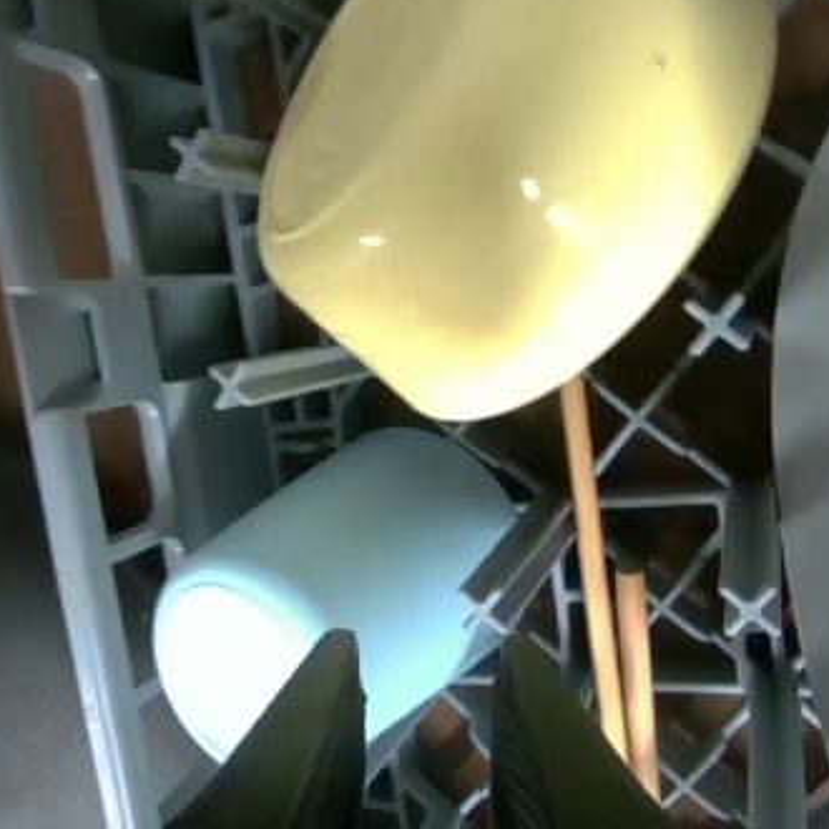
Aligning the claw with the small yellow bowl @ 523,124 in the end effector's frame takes 0.018 m to the right and 0.053 m up.
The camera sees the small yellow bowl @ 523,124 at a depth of 0.134 m.
